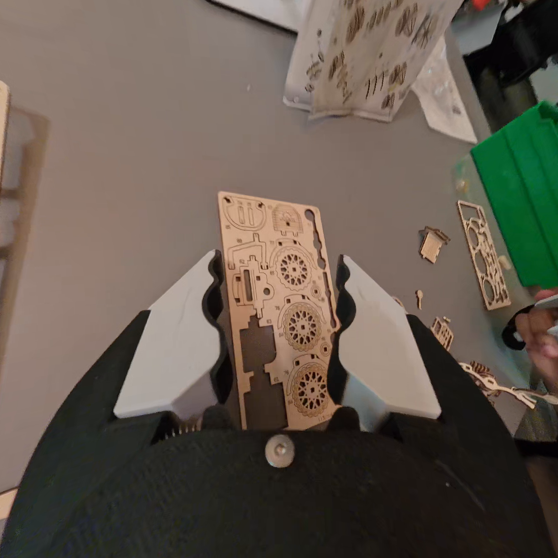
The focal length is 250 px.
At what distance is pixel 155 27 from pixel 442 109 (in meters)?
0.454

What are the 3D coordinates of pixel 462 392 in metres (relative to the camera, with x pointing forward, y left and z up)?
(0.064, -0.047, -0.029)

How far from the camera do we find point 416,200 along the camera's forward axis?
31.5 cm

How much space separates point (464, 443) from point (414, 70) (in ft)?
1.192

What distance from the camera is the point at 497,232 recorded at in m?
0.437

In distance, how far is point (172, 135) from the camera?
0.169 m

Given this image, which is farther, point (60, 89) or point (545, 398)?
point (545, 398)

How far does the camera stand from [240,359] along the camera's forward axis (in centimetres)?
15.7

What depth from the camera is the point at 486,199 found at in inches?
17.45

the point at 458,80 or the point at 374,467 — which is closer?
the point at 374,467

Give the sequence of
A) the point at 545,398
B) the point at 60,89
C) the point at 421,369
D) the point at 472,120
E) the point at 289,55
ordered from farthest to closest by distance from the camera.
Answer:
the point at 472,120, the point at 289,55, the point at 545,398, the point at 60,89, the point at 421,369

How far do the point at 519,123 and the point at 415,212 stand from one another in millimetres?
277

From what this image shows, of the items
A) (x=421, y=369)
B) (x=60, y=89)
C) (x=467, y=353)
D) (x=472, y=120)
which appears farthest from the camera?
(x=472, y=120)

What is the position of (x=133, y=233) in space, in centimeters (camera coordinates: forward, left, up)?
(14.4, 8.2, 2.6)

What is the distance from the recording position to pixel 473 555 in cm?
3.8

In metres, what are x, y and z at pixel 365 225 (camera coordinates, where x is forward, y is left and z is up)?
(0.253, -0.088, 0.054)

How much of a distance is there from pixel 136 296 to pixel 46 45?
14.7cm

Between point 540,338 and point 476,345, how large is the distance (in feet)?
0.198

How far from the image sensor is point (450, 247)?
33.5cm

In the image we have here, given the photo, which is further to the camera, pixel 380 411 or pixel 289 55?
pixel 289 55

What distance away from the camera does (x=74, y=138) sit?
14.0 cm

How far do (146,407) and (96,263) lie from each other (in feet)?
0.334

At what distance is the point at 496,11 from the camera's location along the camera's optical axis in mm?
2065
